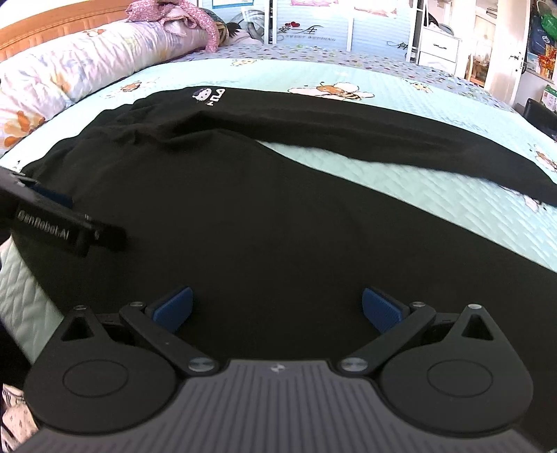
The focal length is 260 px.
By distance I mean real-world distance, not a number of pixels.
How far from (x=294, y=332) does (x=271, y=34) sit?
249.7cm

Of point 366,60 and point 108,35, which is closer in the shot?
point 108,35

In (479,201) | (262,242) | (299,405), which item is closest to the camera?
(299,405)

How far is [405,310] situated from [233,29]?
1903 millimetres

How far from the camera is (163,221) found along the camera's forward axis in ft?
0.588

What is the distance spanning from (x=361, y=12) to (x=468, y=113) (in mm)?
1889

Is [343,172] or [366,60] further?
[366,60]

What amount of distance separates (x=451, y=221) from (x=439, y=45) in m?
2.380

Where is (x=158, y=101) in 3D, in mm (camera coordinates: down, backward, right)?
(-222, -385, -215)

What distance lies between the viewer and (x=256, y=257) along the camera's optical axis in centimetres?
15.8

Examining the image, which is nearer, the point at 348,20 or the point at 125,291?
the point at 125,291

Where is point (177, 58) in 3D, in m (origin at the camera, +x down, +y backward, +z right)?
(-0.835, -1.012, -0.509)

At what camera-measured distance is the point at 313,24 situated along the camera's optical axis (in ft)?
5.664

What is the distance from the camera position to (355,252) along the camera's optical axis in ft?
0.525

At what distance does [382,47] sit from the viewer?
173.1 cm

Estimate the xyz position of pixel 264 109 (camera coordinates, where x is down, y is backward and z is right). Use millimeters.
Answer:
(-169, -348, -22)

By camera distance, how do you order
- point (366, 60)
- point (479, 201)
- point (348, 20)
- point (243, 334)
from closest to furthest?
1. point (243, 334)
2. point (479, 201)
3. point (366, 60)
4. point (348, 20)

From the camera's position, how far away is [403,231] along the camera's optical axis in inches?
6.74

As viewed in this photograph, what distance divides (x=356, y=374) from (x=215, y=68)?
2.714ft

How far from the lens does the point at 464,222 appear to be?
0.186 meters

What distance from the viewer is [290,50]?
3.394 ft

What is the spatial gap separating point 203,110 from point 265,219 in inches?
6.23

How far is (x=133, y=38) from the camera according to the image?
67.1cm
